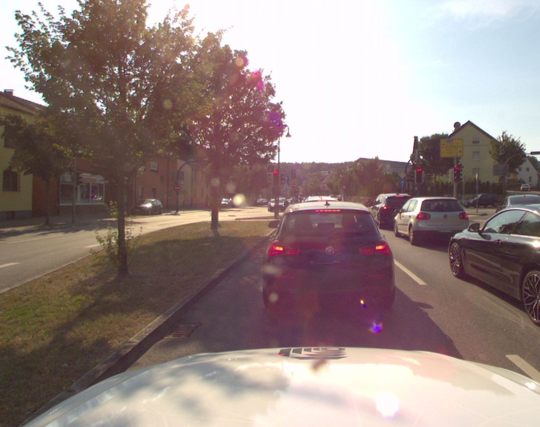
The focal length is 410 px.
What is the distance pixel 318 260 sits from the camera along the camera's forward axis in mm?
4990

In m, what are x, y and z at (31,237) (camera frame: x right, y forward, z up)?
(-9.54, 17.61, -0.91)

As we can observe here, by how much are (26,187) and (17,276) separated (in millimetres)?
23745

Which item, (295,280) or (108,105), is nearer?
(295,280)

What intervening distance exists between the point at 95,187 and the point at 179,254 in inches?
1267

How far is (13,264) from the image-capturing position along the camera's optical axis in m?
10.2

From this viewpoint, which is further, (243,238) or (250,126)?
(250,126)

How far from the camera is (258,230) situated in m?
17.3

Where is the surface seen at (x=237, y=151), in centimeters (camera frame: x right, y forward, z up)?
(-115, 1579, 239)

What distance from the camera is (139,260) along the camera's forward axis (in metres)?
9.21

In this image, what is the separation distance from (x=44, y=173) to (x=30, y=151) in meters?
1.32

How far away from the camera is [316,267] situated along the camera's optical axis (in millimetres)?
4940

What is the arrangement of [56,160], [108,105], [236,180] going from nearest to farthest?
[108,105] → [56,160] → [236,180]

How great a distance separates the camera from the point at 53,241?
1560 centimetres

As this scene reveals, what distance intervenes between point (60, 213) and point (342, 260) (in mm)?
33059

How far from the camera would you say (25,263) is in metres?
10.3

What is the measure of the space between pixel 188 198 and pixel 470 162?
46117 millimetres

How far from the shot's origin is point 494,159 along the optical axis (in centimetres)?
6364

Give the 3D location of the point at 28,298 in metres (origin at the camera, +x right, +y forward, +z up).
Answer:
(-3.32, 6.11, -1.16)

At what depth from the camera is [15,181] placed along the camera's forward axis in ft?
93.5

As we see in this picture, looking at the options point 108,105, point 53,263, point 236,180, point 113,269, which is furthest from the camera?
point 236,180

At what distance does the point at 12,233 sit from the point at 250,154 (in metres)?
12.2

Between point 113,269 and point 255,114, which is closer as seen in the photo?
point 113,269
